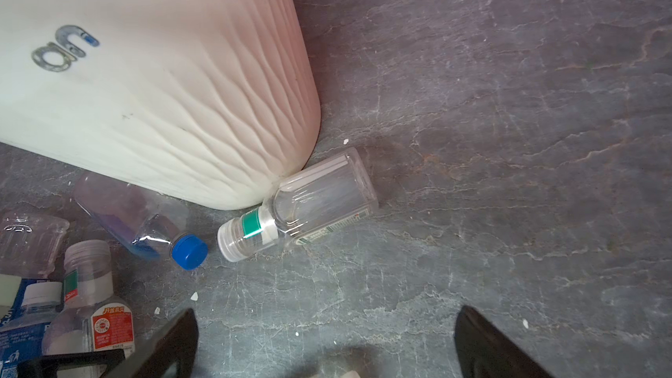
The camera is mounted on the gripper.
> If someone behind the camera can't find the white cap at column 42, row 293, should I say check to the right or left of the bottle at column 325, row 197?
left
> Would nudging the camera rightward bring the white cap at column 42, row 293 closer to the middle of the view?
no
